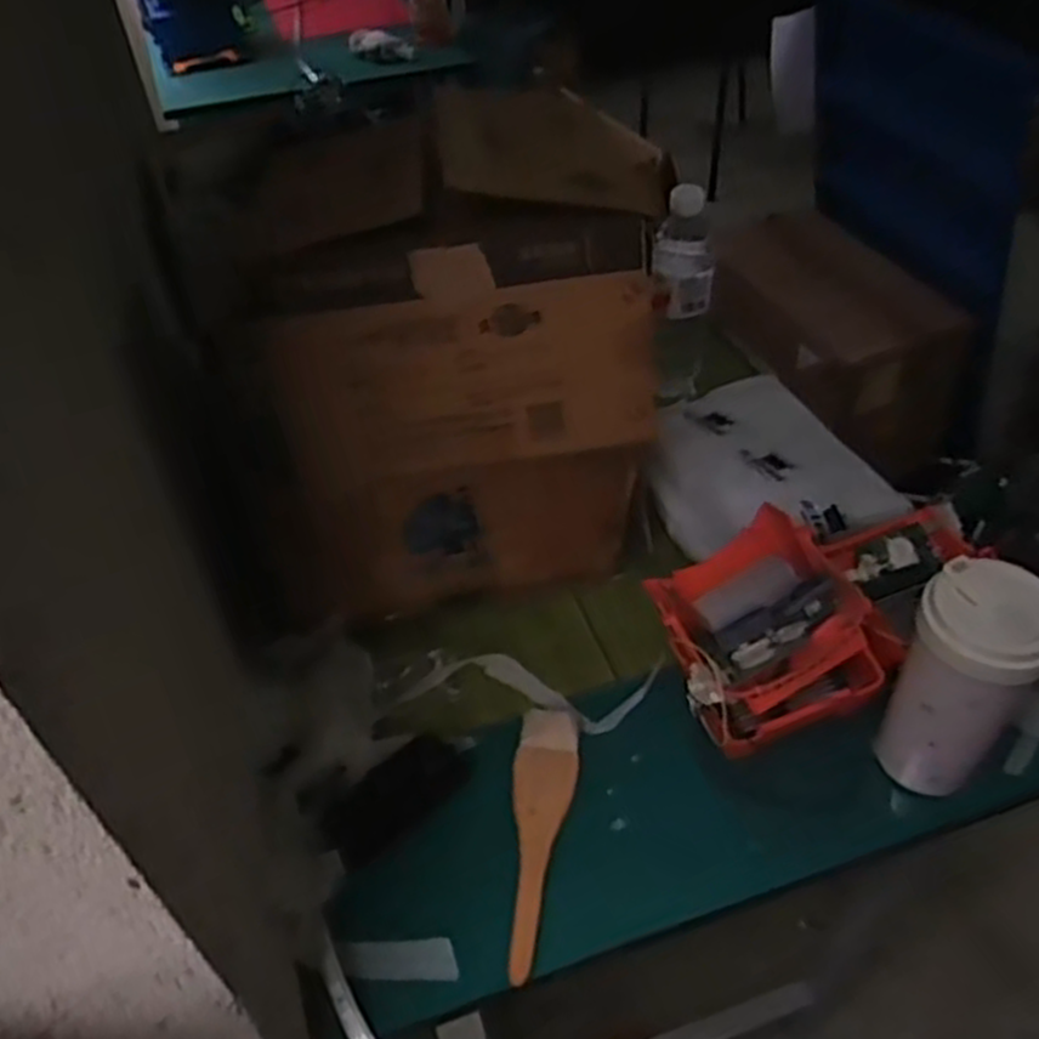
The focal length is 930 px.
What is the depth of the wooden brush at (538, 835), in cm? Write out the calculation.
Opposite edges: (534, 708), (527, 980)
Real span across the view: about 19.9 cm
Span in the image = sqrt((534 - 527)^2 + (980 - 708)^2) = 272 px
Distance = focal length * real span / span in the image = 930 * 19.9 / 272 = 68.0 cm
